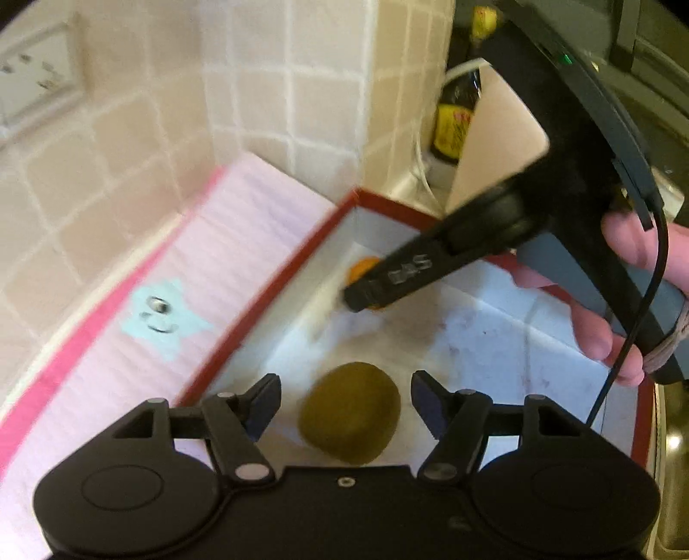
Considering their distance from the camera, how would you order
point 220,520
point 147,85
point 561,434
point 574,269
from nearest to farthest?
point 220,520 → point 561,434 → point 574,269 → point 147,85

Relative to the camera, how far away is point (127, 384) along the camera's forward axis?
0.211 metres

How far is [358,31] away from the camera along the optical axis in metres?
0.183

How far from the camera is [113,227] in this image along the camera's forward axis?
24.8cm

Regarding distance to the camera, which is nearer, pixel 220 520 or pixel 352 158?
pixel 220 520

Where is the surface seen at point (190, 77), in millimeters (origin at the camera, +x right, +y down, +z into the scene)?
(-166, -238, 243)

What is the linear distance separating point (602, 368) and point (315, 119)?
0.364 meters

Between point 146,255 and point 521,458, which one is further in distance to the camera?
point 146,255

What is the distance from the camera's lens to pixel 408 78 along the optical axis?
27.6 cm

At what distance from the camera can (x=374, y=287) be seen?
0.157 metres

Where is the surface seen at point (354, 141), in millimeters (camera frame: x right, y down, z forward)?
(4, -145, 260)

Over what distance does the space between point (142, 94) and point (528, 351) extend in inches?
16.86

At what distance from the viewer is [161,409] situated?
0.081m

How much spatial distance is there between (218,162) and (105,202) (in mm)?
155

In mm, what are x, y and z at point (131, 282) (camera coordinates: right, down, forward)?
(-215, -22, 264)

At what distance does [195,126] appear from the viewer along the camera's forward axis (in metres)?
0.287

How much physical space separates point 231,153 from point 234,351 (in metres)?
0.254

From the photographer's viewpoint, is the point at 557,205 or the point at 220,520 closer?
the point at 220,520

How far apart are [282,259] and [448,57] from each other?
38.9cm

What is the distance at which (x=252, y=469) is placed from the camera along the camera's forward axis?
60mm

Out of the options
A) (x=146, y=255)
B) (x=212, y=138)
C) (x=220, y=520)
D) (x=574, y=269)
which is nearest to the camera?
(x=220, y=520)

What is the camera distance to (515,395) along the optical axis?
22.7cm

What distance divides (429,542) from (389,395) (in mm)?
147
